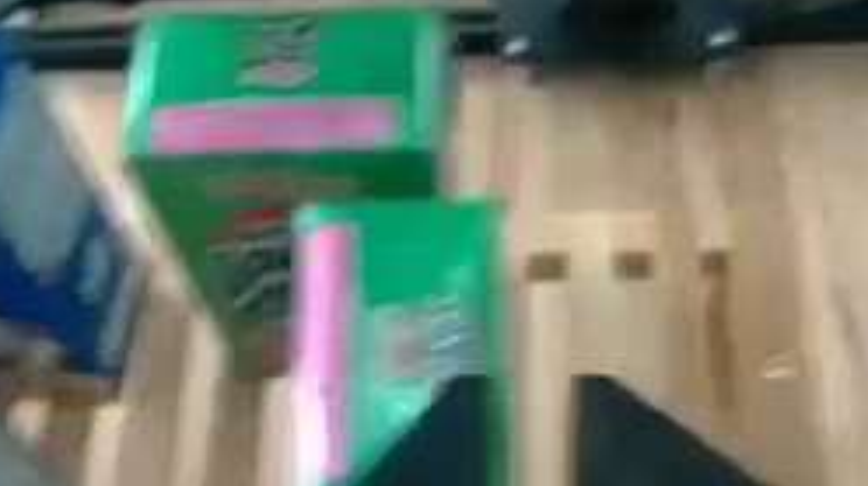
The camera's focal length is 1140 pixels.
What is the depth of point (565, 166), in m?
0.588
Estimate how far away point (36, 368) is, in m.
0.331
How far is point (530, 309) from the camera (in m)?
0.358
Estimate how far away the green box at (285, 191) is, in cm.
26.4
